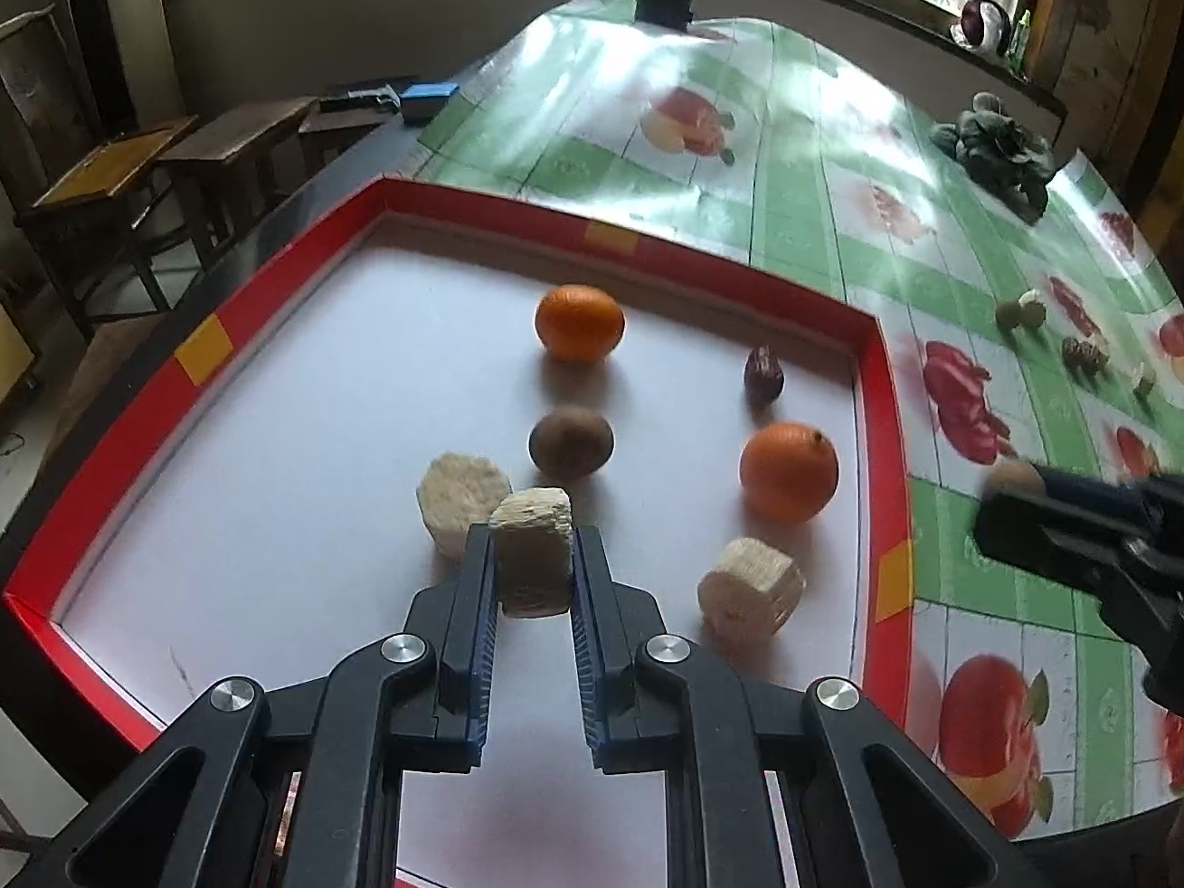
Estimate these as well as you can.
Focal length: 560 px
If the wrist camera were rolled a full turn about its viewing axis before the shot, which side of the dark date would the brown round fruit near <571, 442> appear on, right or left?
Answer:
left
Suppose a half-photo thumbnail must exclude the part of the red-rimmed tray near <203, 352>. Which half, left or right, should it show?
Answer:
right
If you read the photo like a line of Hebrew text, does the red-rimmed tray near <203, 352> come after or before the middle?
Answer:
after
